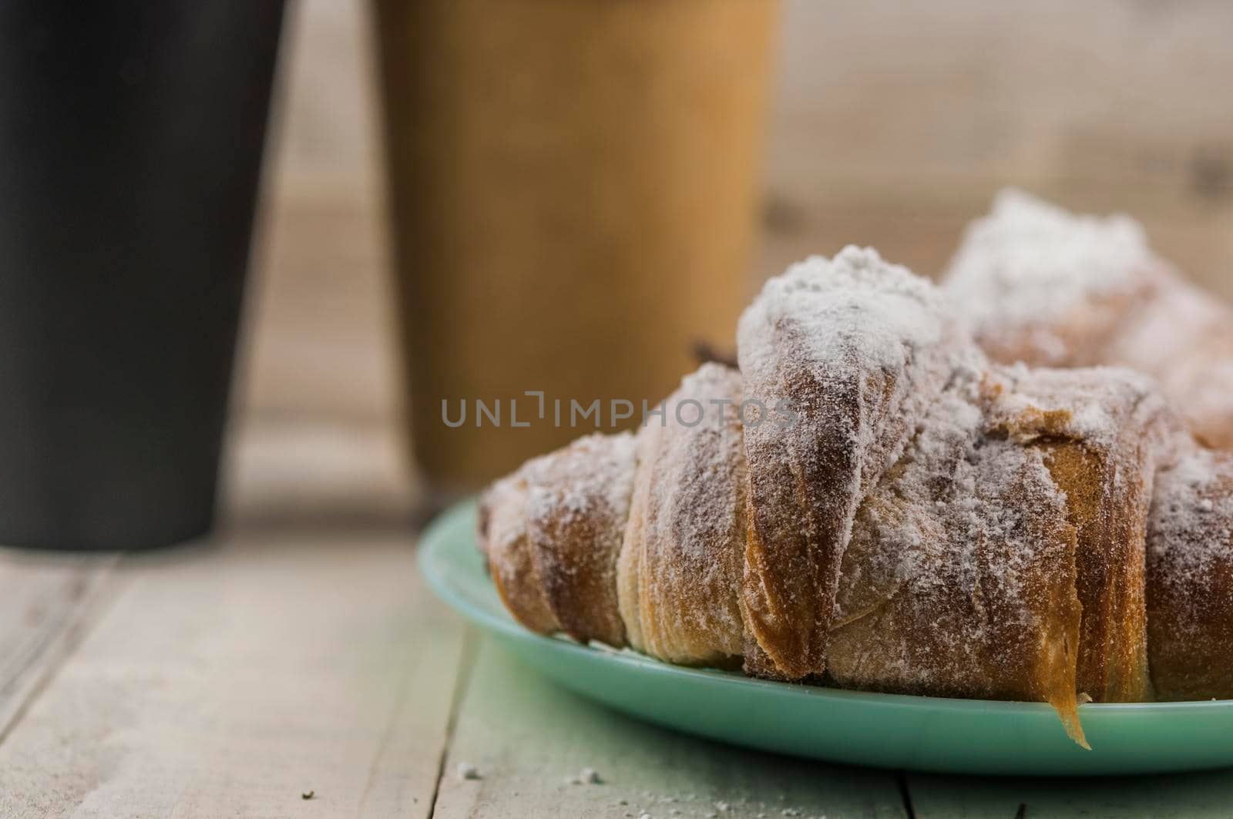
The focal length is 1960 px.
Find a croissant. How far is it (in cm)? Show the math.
Location: (881, 513)
Edge pixels: (492, 488), (1232, 538)
Apparent size = sqrt((1232 - 492)^2 + (538 - 488)^2) = 742 px
Physical size ≈ 11.5 cm
Distance = focal length * physical size / apparent size = 1960 * 11.5 / 742 = 30.4 cm
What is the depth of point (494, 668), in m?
0.371
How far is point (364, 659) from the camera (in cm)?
38.0
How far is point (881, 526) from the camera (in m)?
0.298
